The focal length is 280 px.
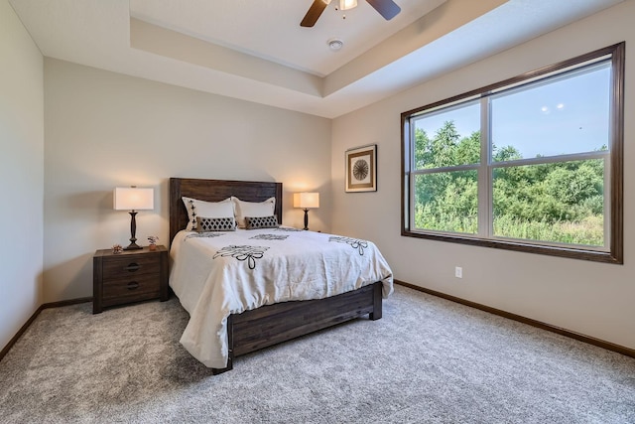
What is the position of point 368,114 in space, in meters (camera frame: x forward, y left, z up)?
(4.28, -0.78, 1.49)

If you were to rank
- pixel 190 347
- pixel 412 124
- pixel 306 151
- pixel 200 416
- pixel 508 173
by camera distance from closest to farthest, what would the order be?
pixel 200 416 < pixel 190 347 < pixel 508 173 < pixel 412 124 < pixel 306 151

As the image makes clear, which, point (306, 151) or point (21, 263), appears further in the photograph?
point (306, 151)

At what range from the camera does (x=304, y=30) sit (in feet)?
9.42

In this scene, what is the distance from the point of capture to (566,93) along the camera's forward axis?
2.43m

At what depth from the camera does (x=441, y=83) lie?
10.8 feet

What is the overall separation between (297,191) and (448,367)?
3364 mm

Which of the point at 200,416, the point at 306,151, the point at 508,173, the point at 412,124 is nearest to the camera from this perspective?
the point at 200,416

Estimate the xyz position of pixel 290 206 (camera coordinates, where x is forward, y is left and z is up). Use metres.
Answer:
(4.61, 0.45, 0.10)

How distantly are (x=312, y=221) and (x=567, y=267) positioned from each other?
3.34 m

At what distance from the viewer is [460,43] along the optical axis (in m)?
2.60

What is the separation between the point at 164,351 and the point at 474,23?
11.7 feet

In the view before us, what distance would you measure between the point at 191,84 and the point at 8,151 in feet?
6.62

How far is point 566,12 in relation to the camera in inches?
85.5

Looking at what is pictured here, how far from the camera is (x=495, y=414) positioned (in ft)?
4.81

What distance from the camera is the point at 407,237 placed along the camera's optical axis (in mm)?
3729

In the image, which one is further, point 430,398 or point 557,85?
point 557,85

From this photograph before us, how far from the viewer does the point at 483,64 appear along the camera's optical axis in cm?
288

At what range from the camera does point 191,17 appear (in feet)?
8.75

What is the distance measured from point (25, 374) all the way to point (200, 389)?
1.18 metres

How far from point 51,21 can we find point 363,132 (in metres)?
3.62

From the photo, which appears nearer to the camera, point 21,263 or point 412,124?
point 21,263

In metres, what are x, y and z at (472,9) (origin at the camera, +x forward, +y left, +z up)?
(2.27, -1.27, 1.65)
